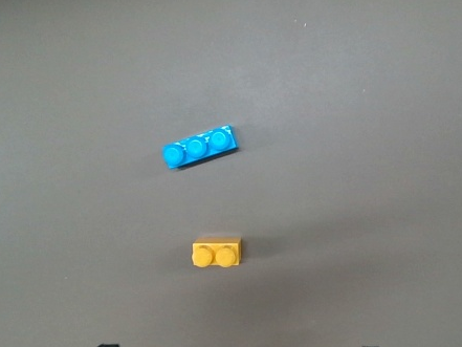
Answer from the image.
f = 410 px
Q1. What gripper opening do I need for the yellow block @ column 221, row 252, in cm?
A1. 3.7 centimetres

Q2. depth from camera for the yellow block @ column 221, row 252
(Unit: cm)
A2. 54.4 centimetres

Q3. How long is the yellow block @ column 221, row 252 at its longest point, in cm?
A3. 6.3 centimetres

